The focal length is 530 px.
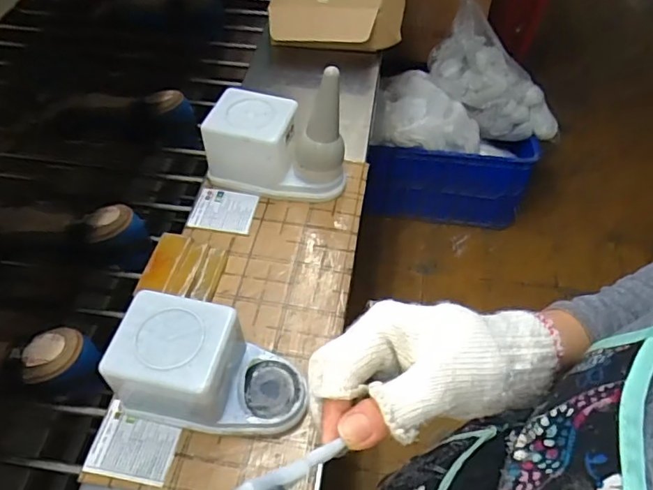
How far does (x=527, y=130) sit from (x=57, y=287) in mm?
1345

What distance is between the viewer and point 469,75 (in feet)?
5.038

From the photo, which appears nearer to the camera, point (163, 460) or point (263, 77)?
point (163, 460)

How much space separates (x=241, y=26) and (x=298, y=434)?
93.9cm

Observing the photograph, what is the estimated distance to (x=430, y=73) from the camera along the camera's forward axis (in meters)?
1.615

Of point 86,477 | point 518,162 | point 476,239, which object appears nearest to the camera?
point 86,477

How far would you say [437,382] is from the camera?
26.1 centimetres

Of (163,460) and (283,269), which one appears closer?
(163,460)

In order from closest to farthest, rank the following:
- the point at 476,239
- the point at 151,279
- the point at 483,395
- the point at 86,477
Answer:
1. the point at 483,395
2. the point at 86,477
3. the point at 151,279
4. the point at 476,239

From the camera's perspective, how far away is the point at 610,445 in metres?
0.211

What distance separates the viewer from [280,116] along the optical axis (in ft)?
2.377

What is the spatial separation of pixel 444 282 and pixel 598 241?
1.976 ft

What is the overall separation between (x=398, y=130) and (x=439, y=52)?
0.290 metres

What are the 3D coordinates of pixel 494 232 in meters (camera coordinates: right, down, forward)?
(0.570, -0.044, 1.797)

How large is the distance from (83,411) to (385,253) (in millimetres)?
1148

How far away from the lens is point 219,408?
542mm

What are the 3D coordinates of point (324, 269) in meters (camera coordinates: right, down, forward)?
(-0.003, 0.032, 0.691)

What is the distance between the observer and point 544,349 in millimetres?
289

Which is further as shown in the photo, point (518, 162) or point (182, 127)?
point (518, 162)

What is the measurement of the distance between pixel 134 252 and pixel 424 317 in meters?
0.559

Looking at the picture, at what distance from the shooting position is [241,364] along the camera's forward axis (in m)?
0.572

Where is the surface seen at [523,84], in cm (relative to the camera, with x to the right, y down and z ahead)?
(57.5, -46.9, 154.4)

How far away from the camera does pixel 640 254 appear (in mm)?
1843
